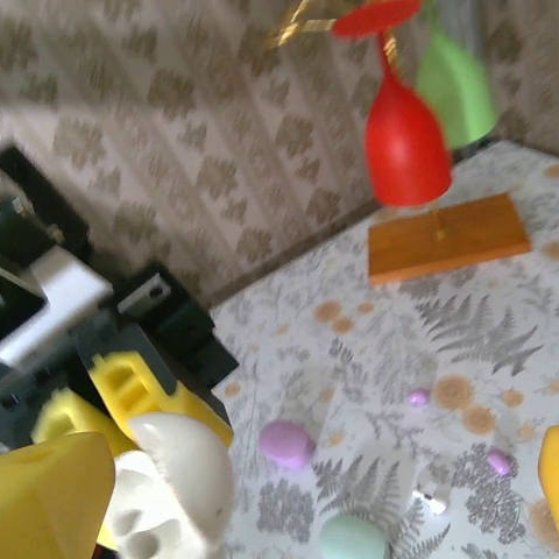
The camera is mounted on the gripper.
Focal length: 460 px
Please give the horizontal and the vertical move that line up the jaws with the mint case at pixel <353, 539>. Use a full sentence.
The lateral and vertical move bringing the gripper in line with the mint case at pixel <353, 539> is 27 mm to the right and 280 mm down.
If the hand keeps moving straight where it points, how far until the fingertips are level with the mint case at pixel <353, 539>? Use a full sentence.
In the gripper's forward direction, the gap from the tips to the mint case at pixel <353, 539> measures 176 mm.
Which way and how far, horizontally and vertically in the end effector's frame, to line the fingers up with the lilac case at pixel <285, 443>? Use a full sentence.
To center the lilac case at pixel <285, 443> on the tool axis, the gripper moves 35 mm to the left and 276 mm down.
